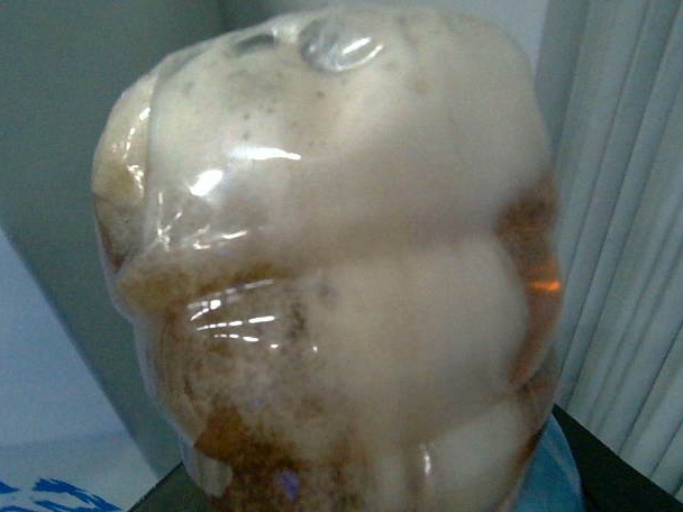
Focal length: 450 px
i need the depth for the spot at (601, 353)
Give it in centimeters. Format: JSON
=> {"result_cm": 54.4}
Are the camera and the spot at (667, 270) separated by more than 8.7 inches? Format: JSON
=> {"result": true}
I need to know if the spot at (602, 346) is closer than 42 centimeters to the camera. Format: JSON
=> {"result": false}
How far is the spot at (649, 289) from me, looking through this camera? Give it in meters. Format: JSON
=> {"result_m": 0.444}
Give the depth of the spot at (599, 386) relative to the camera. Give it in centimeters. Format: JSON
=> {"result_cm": 56.6}
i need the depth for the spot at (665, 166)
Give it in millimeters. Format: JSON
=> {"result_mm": 402}
